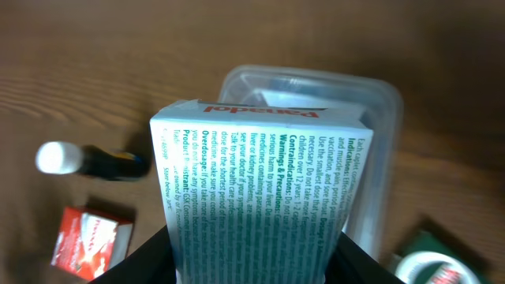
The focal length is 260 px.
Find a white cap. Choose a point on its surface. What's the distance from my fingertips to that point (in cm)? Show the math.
Where the fingertips would meet: pixel (249, 234), depth: about 9.5 cm
White cap: pixel (60, 156), depth: about 23.2 cm
Forward = object depth - fingertip depth = 23.2 - 9.5 = 13.7 cm
Right of the fingertips: about -17.4 cm
Down from the fingertips: about -2.0 cm
Distance = sqrt(forward^2 + right^2 + down^2) = sqrt(13.7^2 + (-17.4)^2 + (-2.0)^2) = 22.2 cm
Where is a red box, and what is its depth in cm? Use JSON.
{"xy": [95, 233], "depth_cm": 30.3}
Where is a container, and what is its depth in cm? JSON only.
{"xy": [258, 86], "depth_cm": 21.5}
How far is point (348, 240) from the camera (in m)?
0.073
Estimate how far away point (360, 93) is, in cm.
18.6
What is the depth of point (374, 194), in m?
0.253
